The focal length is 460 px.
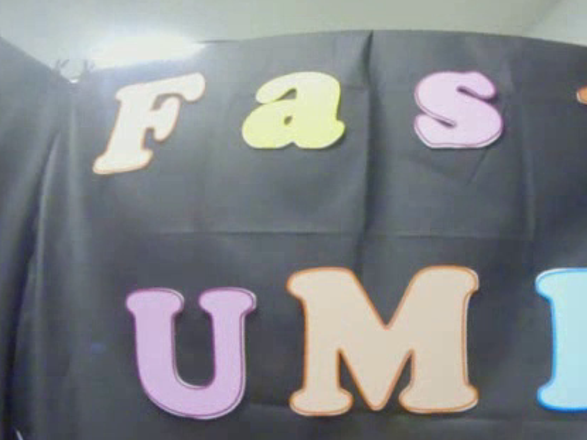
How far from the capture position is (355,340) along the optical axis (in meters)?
0.862

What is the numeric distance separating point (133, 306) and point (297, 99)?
674mm

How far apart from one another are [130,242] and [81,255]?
0.151 meters

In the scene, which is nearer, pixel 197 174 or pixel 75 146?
pixel 197 174

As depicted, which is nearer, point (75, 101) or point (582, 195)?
point (582, 195)

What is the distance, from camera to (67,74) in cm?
136.1

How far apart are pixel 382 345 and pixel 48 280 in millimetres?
862

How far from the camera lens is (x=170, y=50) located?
129.7 centimetres

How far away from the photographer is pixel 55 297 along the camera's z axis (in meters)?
1.079

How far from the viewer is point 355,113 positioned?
102.7 cm

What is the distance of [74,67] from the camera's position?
138.7 cm

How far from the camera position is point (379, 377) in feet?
2.693

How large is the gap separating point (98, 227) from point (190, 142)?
13.13 inches

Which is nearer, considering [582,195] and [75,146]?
[582,195]

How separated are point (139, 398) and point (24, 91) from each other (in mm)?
1042

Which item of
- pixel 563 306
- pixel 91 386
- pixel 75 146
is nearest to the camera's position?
pixel 563 306

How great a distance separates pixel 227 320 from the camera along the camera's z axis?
97.2cm

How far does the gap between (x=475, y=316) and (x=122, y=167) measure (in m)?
0.950

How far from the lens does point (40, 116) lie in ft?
4.003

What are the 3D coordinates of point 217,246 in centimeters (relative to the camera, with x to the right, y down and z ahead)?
(-16.8, 6.3, 102.0)

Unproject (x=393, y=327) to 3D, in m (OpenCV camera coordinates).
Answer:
(0.191, 0.231, 0.845)

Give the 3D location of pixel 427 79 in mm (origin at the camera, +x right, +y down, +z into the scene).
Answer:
(289, -387, 1006)

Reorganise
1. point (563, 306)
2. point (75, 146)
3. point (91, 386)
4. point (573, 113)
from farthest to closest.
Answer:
point (75, 146) → point (91, 386) → point (573, 113) → point (563, 306)
